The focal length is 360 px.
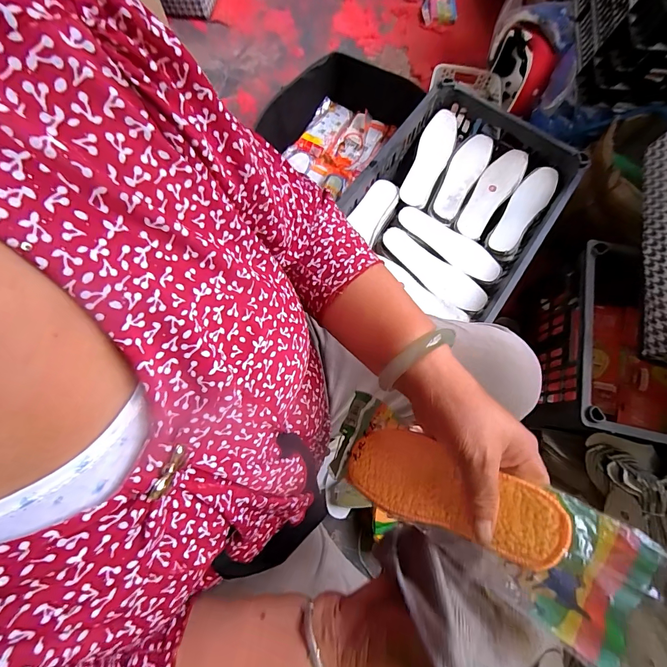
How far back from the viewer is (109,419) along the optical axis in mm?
176

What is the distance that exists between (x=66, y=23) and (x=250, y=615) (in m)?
0.368

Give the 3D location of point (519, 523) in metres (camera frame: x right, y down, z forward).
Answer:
(0.125, 0.128, 0.239)

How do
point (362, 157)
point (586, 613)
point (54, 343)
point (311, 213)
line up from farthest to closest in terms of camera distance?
point (362, 157), point (311, 213), point (586, 613), point (54, 343)

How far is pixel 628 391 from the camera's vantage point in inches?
30.64

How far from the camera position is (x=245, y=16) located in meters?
1.239

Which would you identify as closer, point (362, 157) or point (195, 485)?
point (195, 485)

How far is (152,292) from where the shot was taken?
0.578 ft

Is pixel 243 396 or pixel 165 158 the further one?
pixel 243 396

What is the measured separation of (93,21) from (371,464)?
0.326 m

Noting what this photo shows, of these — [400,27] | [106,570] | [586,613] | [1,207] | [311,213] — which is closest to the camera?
[1,207]

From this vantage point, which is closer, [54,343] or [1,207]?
[1,207]

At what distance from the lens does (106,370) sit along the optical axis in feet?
0.564

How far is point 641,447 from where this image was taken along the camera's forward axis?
2.114 ft

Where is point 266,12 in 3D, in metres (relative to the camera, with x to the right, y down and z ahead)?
(-0.233, -1.112, 1.228)

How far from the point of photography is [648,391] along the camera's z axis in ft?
2.560

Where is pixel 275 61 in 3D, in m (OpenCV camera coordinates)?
(-0.195, -0.909, 1.187)

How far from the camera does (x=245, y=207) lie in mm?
244

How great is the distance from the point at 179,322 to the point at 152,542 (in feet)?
0.384

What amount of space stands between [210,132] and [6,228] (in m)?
0.122

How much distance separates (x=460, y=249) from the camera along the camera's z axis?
695mm

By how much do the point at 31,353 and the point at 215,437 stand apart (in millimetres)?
108

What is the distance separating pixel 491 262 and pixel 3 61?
0.696 m
